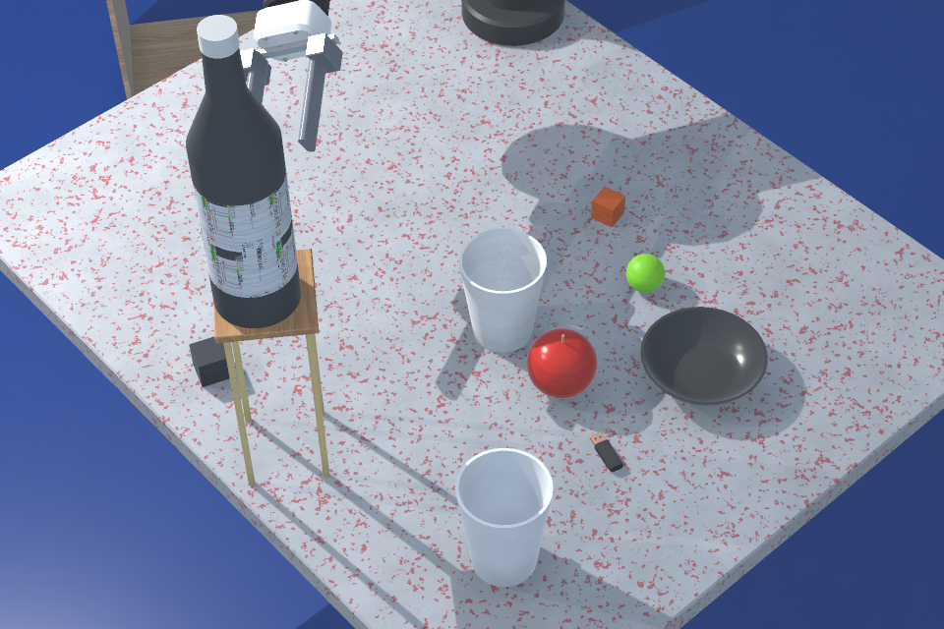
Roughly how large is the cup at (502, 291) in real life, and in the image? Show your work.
Actual span ~ 12.3 cm
Endpoints: (502, 229), (502, 352)
Span in pixels = 352 - 229 = 123 px
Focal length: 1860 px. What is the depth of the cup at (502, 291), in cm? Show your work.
Distance from the camera = focal length * actual span / span in pixels = 1860 * 12.3 / 123 = 186.0 cm
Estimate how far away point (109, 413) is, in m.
2.623
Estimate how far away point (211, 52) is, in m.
1.386
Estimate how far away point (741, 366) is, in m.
1.835
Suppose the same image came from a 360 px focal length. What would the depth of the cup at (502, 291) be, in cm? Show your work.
Distance from the camera = focal length * actual span / span in pixels = 360 * 12.3 / 123 = 36.0 cm
